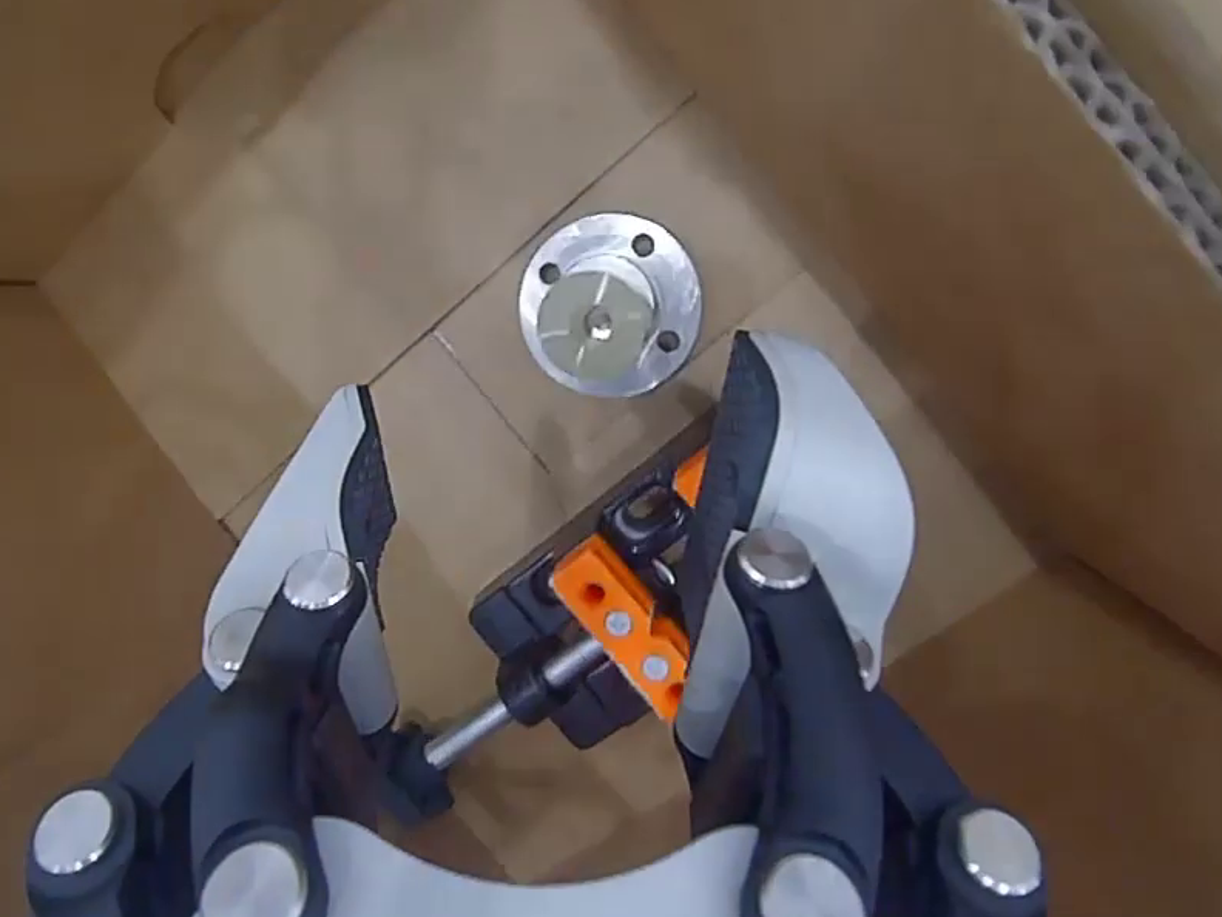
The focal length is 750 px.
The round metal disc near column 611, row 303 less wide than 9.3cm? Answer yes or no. Yes
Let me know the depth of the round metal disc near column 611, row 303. 22.6cm
